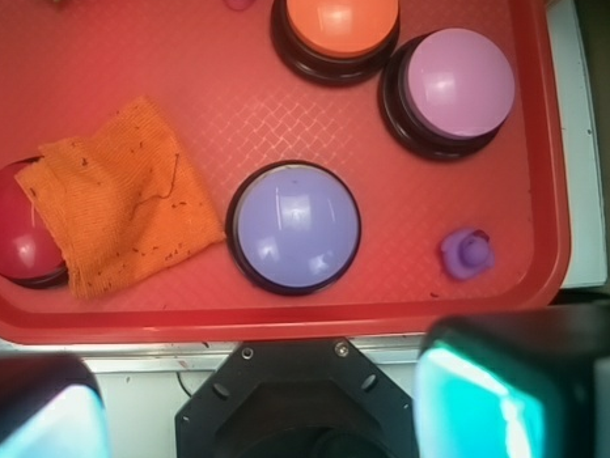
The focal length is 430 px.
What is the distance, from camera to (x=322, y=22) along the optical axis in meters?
0.26

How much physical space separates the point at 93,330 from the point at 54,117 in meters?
0.14

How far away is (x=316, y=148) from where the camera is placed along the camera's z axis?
289 mm

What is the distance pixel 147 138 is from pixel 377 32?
0.15 metres

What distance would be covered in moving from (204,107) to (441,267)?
0.626 ft

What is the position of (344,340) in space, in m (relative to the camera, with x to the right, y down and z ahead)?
(0.025, 0.069, 0.269)

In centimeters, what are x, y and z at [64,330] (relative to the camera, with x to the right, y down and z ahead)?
(-14.6, 6.2, 25.0)

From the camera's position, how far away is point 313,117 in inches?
11.40

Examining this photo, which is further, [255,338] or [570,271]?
[570,271]

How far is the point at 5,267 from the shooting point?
0.23 meters

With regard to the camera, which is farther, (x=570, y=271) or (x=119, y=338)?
(x=570, y=271)

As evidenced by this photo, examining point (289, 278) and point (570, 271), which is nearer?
point (289, 278)

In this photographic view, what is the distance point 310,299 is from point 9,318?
0.625 ft

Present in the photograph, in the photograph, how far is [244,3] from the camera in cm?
28.0

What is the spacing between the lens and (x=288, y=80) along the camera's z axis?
28.8 centimetres

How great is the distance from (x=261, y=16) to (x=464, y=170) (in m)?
0.17

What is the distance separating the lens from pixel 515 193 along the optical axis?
30.8 centimetres

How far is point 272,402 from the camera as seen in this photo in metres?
0.23

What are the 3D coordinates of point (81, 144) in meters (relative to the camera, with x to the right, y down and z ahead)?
(-0.121, -0.046, 0.223)

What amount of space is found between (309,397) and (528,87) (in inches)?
9.98

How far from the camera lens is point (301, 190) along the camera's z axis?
0.25 m
